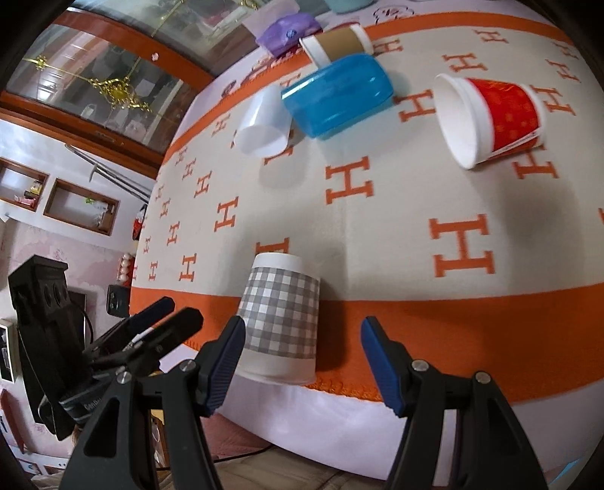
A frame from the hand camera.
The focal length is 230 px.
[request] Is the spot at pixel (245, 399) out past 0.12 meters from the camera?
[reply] yes
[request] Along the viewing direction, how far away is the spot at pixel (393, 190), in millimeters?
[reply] about 169 millimeters
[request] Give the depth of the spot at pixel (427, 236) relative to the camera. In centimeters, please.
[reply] about 14.7 centimeters
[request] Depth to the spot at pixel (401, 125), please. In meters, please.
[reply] about 0.174 meters
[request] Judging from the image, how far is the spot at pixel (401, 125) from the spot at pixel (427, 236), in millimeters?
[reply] about 112 millimeters
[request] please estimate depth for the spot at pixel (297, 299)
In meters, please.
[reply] about 0.149 meters
